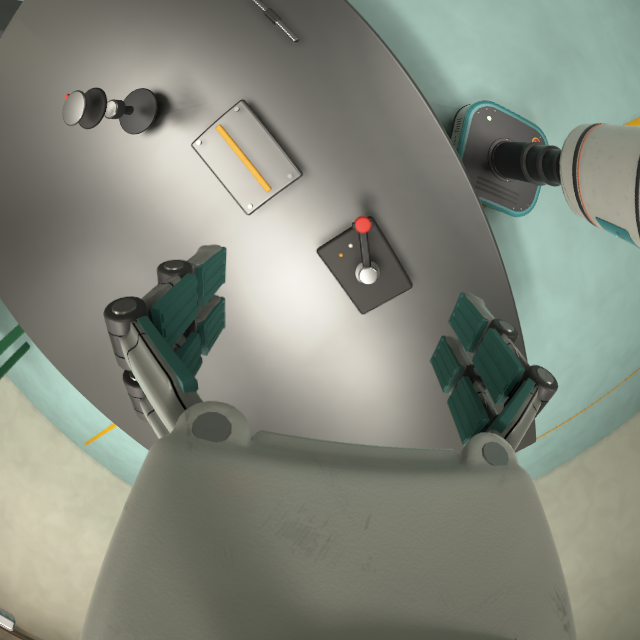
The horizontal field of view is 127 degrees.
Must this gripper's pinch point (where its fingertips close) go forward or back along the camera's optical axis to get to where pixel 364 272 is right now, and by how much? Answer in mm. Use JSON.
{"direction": "forward", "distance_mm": 357}

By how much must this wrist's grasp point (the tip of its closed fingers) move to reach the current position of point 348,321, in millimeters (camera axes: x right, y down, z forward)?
(52, 9, 477)

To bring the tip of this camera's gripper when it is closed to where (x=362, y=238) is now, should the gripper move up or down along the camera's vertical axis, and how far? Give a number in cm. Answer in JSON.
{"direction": "up", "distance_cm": 13.5}

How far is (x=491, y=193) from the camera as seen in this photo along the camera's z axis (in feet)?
3.31

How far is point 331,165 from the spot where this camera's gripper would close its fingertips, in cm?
40.6

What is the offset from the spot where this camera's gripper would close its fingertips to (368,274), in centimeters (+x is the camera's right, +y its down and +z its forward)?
(7.6, -7.5, 35.9)

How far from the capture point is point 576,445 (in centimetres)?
247.1

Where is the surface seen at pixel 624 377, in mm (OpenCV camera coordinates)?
(3297, 623, 1834)

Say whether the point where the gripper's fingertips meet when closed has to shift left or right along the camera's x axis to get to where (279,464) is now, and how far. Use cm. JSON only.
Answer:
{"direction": "left", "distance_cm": 1.7}

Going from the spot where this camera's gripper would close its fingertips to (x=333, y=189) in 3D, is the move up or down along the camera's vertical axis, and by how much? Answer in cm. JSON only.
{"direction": "up", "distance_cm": 22.7}

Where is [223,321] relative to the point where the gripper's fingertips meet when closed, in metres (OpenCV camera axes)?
(-0.063, 0.007, 0.003)

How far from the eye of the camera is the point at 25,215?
48.6 cm

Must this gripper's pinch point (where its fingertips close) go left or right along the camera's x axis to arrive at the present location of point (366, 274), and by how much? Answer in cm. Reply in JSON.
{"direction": "right", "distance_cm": 7.3}

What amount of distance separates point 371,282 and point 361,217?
0.12 metres

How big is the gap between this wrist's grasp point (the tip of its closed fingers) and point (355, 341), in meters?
0.51

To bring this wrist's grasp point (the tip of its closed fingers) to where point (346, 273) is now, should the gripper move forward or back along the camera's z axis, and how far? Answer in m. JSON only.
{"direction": "forward", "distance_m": 0.393}

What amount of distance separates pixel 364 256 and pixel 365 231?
56 millimetres

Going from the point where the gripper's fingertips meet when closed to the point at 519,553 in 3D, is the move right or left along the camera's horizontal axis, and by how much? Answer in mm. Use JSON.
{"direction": "right", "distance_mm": 26}

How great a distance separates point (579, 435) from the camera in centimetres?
234.3
